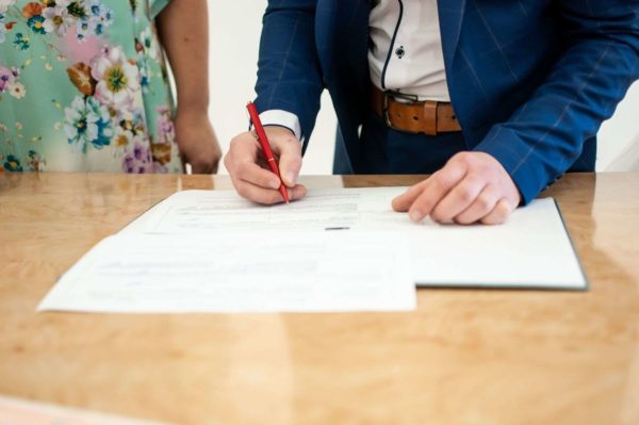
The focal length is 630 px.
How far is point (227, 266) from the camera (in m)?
0.597
